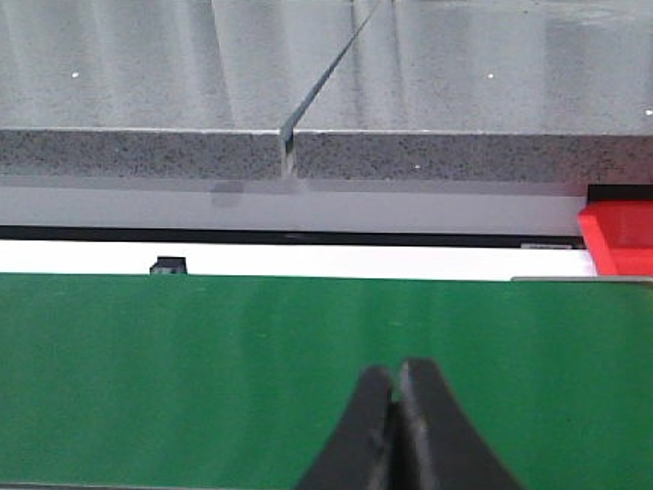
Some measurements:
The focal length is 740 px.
Prompt: Nudging the green conveyor belt at (212, 383) so it sits further from the image's vertical centre line means moving it which way, left or right?
Response: Left.

Prompt: Should a hand pushing the green conveyor belt at (212, 383) toward the gripper rest on its left side, camera's view?
Response: Yes.

